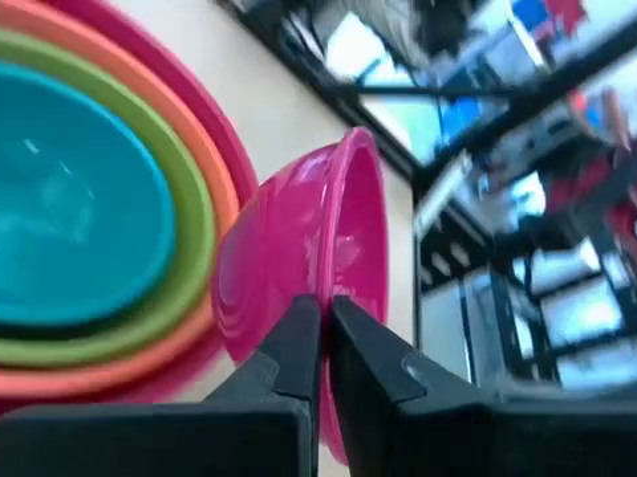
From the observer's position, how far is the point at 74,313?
182 millimetres

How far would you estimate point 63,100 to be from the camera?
0.24 meters

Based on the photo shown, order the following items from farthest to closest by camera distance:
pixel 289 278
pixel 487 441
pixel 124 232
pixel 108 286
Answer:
pixel 124 232, pixel 108 286, pixel 289 278, pixel 487 441

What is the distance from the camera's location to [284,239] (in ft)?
0.41

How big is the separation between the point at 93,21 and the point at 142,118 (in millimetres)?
65

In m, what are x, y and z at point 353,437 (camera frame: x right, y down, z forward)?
(0.006, 0.037, 0.080)

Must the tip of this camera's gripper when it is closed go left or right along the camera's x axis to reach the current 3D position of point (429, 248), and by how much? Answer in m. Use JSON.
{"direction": "right", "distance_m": 0.181}

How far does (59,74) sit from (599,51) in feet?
2.17

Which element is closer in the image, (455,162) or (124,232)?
(124,232)

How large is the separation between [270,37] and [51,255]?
53.1 cm

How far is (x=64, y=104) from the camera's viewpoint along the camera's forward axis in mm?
243

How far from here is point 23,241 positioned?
0.22 m

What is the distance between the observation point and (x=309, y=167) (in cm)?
14.1

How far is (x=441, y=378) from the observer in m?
0.07

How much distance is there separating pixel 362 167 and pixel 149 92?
0.18m

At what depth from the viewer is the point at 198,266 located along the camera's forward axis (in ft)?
0.81

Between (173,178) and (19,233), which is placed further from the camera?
(173,178)

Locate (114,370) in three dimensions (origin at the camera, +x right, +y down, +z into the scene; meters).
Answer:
(-0.085, 0.055, 0.172)

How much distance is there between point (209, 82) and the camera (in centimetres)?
50.5

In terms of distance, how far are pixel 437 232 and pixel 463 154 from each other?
0.433 feet

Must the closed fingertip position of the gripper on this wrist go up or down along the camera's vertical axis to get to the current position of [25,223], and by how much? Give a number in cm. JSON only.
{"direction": "up", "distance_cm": 2.9}

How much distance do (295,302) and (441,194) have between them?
627mm

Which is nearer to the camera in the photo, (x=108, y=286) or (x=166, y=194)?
(x=108, y=286)

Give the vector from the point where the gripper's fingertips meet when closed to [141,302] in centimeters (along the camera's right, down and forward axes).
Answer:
(-9.4, 1.4, 10.8)

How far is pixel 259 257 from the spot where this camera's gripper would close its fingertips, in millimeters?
30

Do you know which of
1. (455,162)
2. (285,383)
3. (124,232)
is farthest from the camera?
(455,162)

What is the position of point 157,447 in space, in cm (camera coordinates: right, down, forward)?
(-1.4, 1.8, 3.5)
